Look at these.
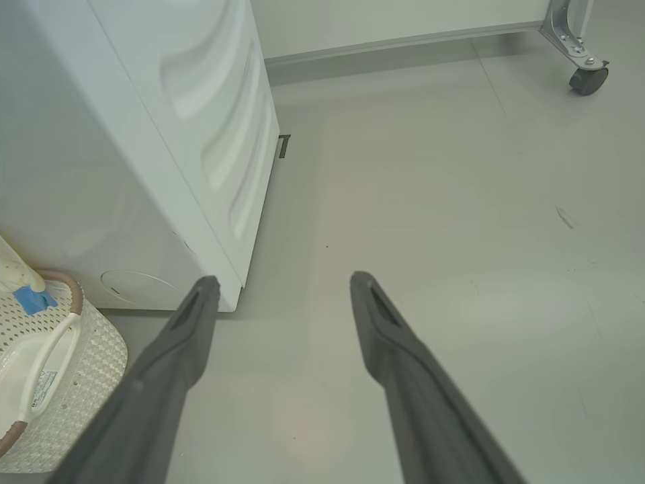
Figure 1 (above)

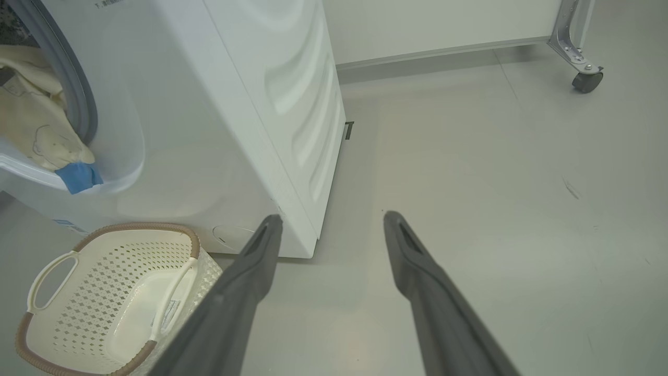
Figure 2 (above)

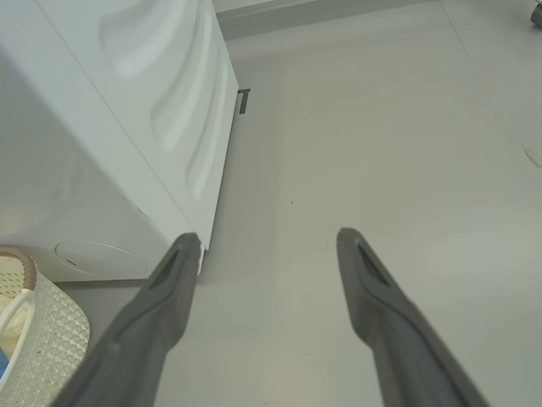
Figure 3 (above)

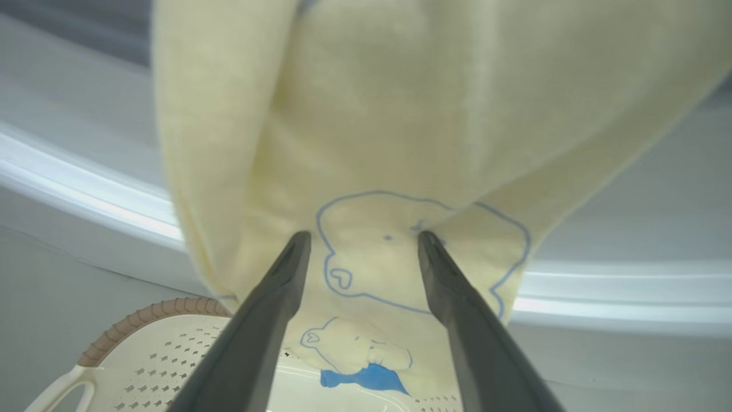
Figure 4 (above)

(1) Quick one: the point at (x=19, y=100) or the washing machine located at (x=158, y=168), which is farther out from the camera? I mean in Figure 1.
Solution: the washing machine located at (x=158, y=168)
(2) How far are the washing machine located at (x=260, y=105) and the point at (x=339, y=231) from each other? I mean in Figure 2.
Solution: about 30.2 centimeters
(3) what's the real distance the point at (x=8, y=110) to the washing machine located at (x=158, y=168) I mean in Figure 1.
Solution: about 11.1 centimeters
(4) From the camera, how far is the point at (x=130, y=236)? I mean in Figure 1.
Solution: about 31.9 centimeters
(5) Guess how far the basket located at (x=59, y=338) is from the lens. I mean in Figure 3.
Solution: about 40.7 centimeters
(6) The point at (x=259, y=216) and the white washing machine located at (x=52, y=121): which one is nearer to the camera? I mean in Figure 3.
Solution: the white washing machine located at (x=52, y=121)
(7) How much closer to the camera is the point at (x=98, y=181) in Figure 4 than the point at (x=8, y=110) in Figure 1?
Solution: 7.7 centimeters
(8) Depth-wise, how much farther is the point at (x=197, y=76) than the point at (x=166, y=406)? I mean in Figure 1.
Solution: about 28.1 centimeters
